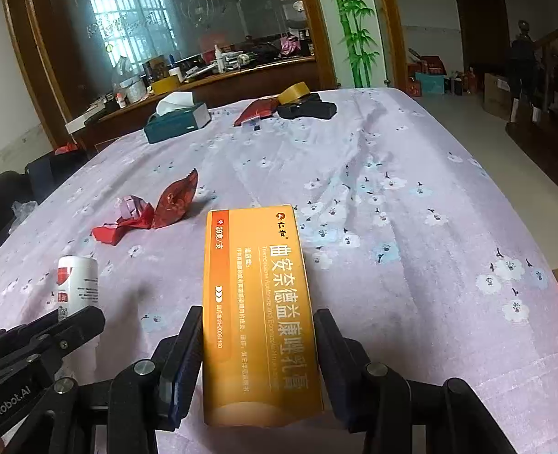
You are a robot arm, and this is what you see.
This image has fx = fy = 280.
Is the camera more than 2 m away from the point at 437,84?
yes
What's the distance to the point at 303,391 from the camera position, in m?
0.091 m
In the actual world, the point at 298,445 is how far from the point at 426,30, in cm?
476.9 cm
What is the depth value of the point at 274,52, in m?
0.831 m
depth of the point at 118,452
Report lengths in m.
0.039 m
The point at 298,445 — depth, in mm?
109 mm
